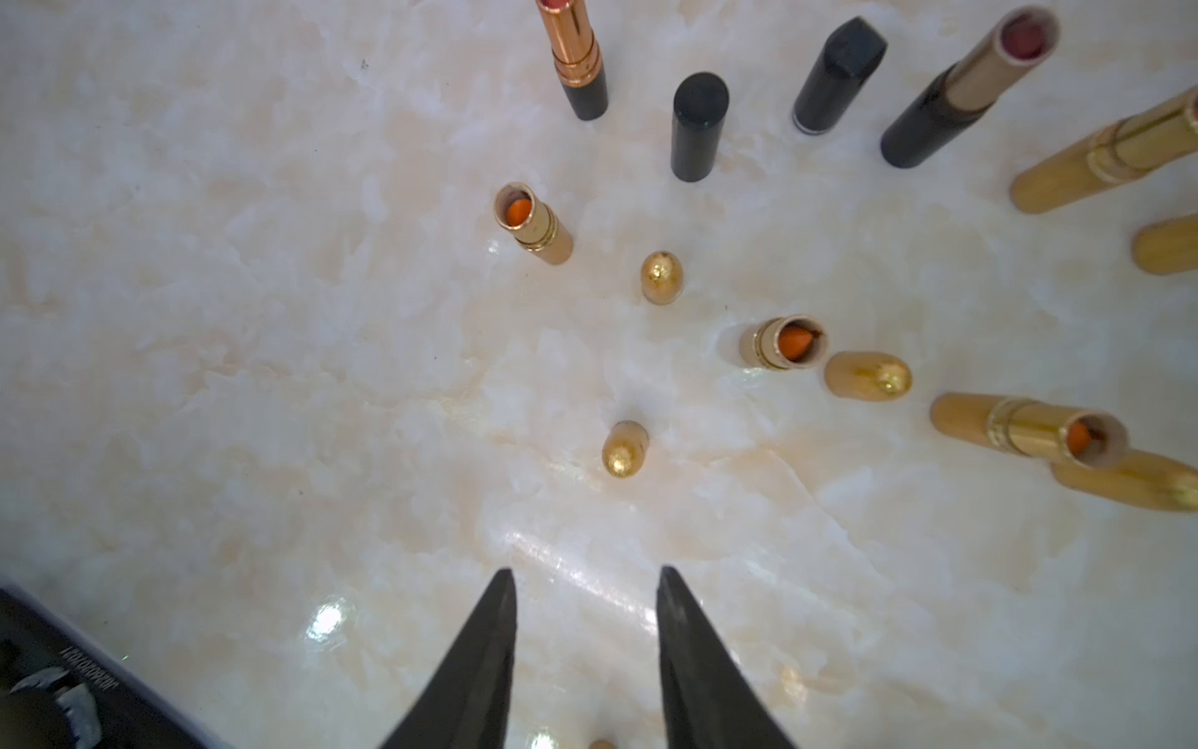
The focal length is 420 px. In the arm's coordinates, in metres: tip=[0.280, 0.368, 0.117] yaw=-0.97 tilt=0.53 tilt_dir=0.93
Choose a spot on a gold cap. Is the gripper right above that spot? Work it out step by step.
Gold cap: pixel (626, 445)
Where the gripper would land: (628, 484)
Error right in the image ≈ 0.001 m
Error up in the image ≈ 0.021 m
Image right, in the arm's axes = (cos(yaw), sin(yaw)) = (cos(-0.97), sin(-0.97)) = (0.565, -0.825)
Image up, in the arm's axes = (-sin(yaw), cos(yaw)) = (0.825, 0.565)
Move = error right × image right + error up × image up = 0.001 × (0.565, -0.825) + 0.021 × (0.825, 0.565) = (0.018, 0.011) m
Target = tip + move = (0.280, 0.368) + (0.018, 0.011) = (0.298, 0.379) m
Length of the move = √(0.018² + 0.011²) = 0.021 m
Lined up (within 0.02 m)? 0.021 ≥ 0.02, so no
